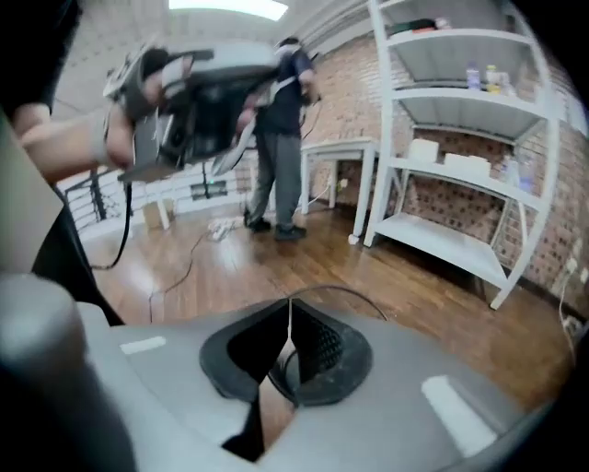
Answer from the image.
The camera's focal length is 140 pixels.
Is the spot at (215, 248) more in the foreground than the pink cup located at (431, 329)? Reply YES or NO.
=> Pink cup not found
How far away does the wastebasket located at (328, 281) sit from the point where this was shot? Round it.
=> No wastebasket in view
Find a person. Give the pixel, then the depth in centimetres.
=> (282, 138), 78 cm
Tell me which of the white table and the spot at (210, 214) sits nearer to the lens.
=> The white table
